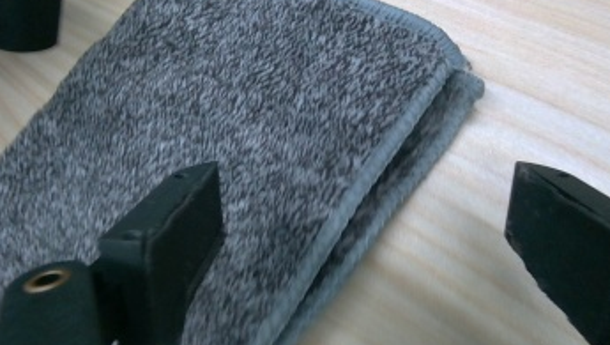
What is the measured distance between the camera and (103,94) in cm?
15.6

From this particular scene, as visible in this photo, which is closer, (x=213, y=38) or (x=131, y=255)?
(x=131, y=255)

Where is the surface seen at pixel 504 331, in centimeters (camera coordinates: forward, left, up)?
(10.6, -5.7, -4.5)

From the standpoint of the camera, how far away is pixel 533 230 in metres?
0.081

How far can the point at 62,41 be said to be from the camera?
18.3cm

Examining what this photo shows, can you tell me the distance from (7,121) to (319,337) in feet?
0.537

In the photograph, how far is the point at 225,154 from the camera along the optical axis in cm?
13.2

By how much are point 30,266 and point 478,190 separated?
14.9 centimetres

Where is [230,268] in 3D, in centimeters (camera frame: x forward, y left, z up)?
(11.6, 2.2, -2.8)

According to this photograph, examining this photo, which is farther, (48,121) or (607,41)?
(48,121)

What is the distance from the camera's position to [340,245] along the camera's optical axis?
0.117 metres

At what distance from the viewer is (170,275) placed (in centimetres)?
7.0

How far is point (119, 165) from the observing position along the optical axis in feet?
0.473

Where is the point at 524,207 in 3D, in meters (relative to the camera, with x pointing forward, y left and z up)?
(0.083, -0.049, -0.008)

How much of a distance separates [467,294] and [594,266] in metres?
0.051

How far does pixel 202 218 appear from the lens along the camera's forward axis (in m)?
0.082

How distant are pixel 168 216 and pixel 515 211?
0.075 meters

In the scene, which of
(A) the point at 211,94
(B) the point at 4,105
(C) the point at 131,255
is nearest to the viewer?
(C) the point at 131,255

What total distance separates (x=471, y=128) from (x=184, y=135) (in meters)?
0.100

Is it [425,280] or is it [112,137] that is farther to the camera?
[112,137]

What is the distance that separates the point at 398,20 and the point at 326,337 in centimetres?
10.2

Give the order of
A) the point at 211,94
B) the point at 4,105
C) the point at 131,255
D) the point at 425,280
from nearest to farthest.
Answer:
the point at 131,255
the point at 425,280
the point at 211,94
the point at 4,105

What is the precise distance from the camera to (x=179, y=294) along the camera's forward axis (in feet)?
0.241
